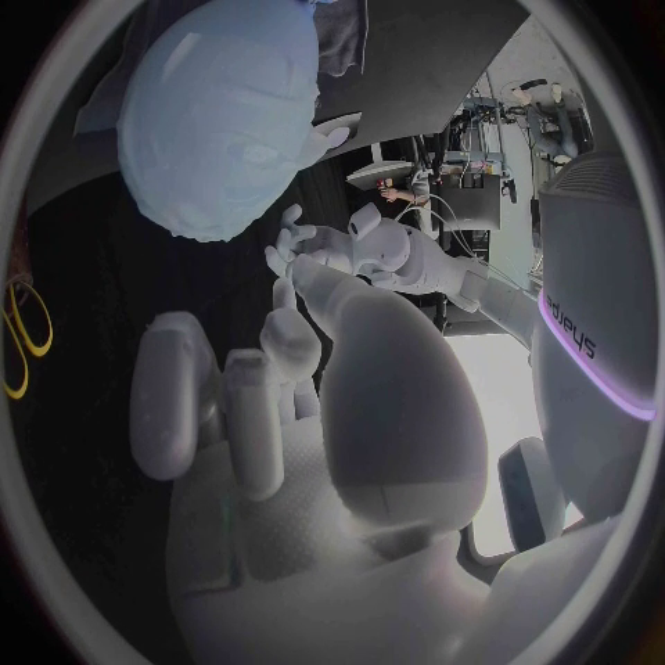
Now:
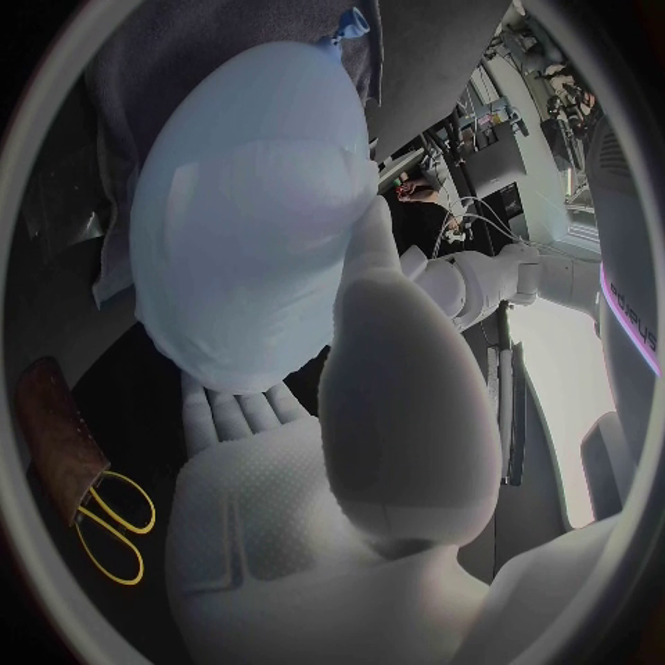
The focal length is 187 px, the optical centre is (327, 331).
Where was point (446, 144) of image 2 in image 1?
[431, 160]
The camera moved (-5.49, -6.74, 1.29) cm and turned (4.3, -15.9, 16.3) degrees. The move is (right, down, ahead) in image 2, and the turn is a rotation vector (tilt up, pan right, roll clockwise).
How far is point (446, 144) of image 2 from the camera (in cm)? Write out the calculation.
Same point in image 1: (431, 160)
Lens distortion: too large to triangulate
Estimated depth ~ 51.1 cm
